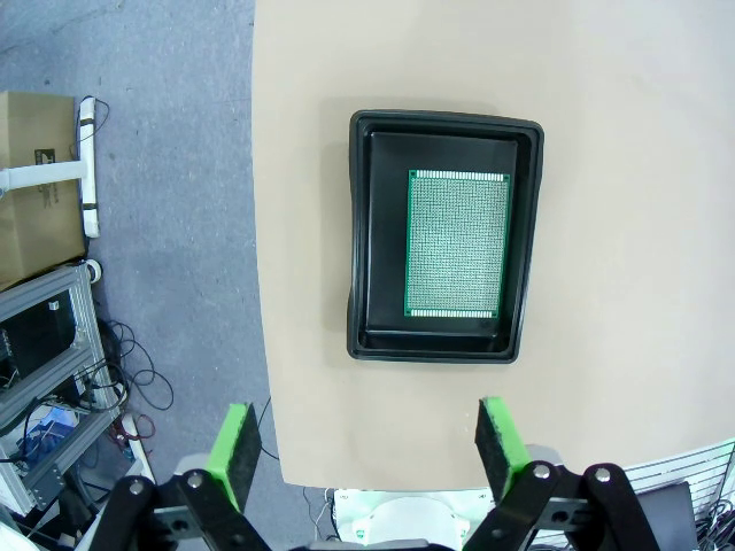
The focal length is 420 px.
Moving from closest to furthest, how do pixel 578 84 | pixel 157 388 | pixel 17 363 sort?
1. pixel 578 84
2. pixel 17 363
3. pixel 157 388

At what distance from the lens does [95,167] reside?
1.187 metres

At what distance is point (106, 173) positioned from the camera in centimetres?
119.5

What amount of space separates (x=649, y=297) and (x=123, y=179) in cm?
141.8

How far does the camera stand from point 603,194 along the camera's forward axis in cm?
30.9

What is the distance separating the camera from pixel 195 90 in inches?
44.18

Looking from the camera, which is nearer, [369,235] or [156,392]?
[369,235]

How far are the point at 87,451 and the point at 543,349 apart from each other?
2.106 m

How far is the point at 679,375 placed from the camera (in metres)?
0.365

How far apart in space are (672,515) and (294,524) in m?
1.560

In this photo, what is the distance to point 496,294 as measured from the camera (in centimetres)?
33.0

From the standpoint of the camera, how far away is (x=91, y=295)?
123.9 centimetres

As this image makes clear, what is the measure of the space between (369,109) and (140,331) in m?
1.389

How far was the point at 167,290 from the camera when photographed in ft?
4.317

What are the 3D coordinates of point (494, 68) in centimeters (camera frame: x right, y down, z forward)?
(10.5, -16.7, 28.1)

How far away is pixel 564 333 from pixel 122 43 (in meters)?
1.474

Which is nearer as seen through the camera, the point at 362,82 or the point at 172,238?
the point at 362,82

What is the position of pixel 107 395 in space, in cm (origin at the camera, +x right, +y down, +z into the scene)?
(-92.6, 40.9, 130.6)

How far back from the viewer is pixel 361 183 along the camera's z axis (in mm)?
278

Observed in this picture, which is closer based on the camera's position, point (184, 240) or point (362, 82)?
point (362, 82)

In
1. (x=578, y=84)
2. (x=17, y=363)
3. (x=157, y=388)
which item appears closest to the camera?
(x=578, y=84)

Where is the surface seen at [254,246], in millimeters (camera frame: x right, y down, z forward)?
(-326, -119, 1268)

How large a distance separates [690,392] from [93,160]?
1614 millimetres
